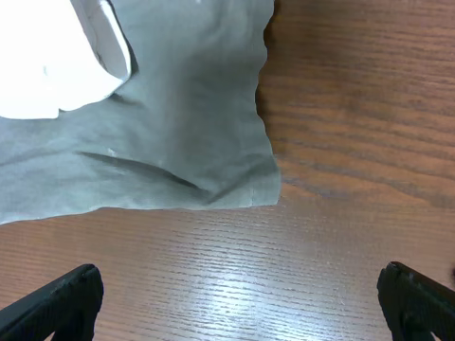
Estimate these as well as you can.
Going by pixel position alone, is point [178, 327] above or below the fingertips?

below

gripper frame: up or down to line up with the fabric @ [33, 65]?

up

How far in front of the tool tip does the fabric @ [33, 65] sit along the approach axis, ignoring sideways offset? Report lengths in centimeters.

8.5 cm

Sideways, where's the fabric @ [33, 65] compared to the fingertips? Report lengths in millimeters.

101 mm left

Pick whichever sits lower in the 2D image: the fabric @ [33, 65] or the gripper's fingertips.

the gripper's fingertips

